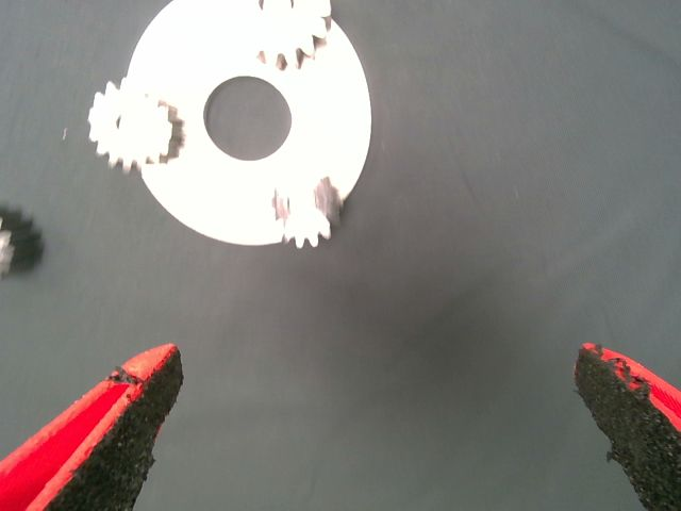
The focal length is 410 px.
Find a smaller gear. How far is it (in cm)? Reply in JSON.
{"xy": [294, 23], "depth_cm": 21.1}
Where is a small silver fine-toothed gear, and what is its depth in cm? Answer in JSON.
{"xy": [135, 128], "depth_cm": 21.5}
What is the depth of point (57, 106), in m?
0.224
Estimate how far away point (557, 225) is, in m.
0.248
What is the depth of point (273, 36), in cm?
21.3
